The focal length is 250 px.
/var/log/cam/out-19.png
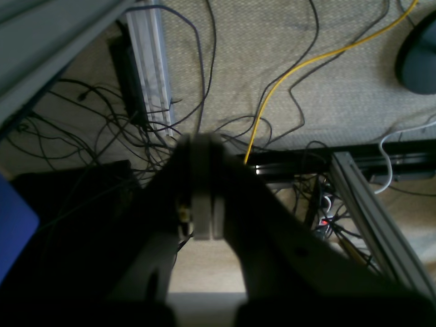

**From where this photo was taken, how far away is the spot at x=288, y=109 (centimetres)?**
About 69.7 cm

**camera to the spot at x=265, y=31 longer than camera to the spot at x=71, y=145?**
No

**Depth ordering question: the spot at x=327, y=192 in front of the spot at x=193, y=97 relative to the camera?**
No

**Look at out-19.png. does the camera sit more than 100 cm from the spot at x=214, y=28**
No

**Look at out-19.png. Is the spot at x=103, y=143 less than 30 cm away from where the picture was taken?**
No

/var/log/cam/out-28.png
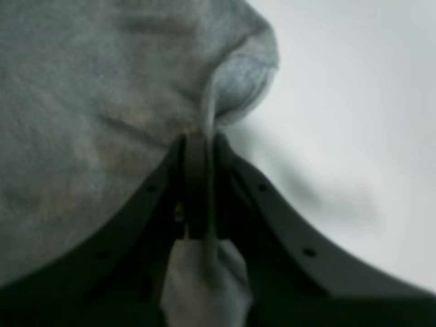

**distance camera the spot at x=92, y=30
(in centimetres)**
About 13.0 cm

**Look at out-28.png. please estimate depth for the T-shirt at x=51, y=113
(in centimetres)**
About 12.6 cm

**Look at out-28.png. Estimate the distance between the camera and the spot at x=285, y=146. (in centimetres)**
About 13.0 cm

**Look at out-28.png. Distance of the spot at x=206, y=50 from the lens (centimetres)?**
About 12.3 cm

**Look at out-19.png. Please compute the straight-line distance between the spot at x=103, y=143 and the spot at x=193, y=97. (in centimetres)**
About 33.3 cm

